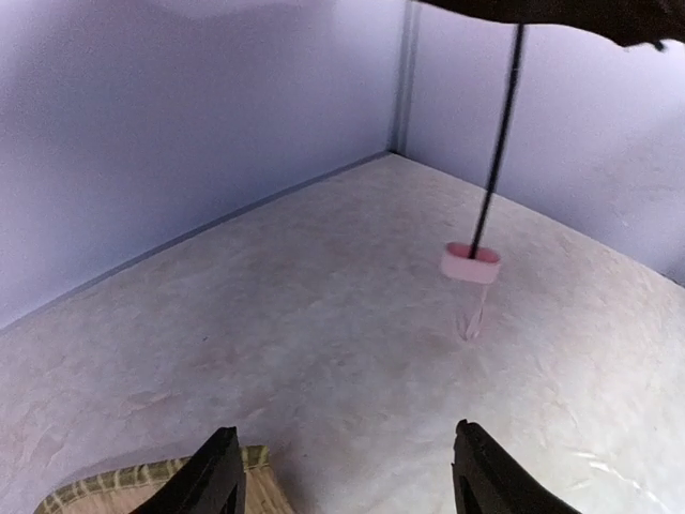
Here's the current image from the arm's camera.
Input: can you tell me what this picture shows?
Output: two dark gripper fingers over a pale surface, with a thin black strip and a small pink band hanging at the upper right and part of a tan item with a patterned edge at the lower left.
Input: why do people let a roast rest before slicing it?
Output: so it keeps its juices
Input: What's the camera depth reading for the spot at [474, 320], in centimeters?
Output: 40.6 centimeters.
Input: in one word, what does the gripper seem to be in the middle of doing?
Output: reaching
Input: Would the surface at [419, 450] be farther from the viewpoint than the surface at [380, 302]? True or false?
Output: False.
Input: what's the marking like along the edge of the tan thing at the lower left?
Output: small dark and light checks
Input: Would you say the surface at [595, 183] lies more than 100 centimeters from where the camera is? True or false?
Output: False.
